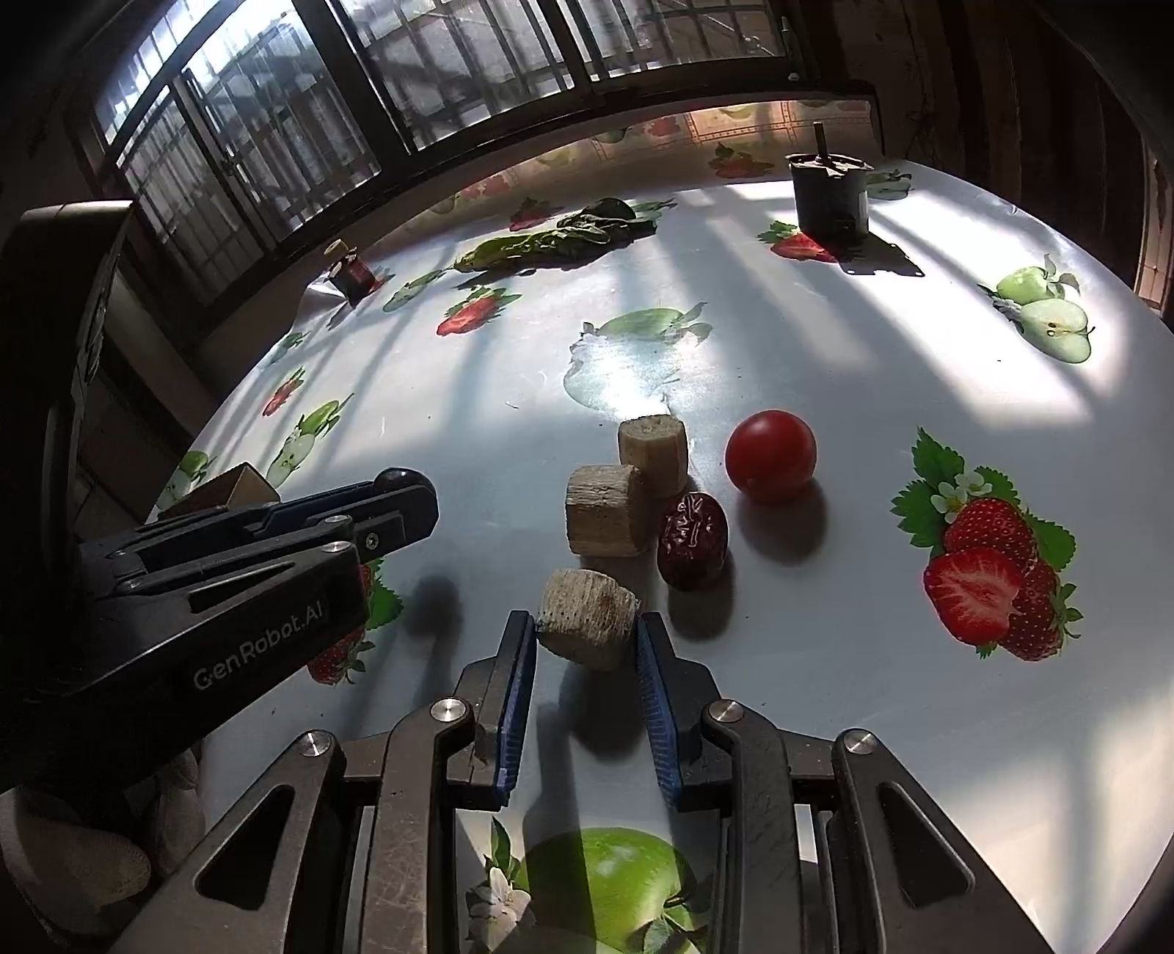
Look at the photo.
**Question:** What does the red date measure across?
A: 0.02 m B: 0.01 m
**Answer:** A

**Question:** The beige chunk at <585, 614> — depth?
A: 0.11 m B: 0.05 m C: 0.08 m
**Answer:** A

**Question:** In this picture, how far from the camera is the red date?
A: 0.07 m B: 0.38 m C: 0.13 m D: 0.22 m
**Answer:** C

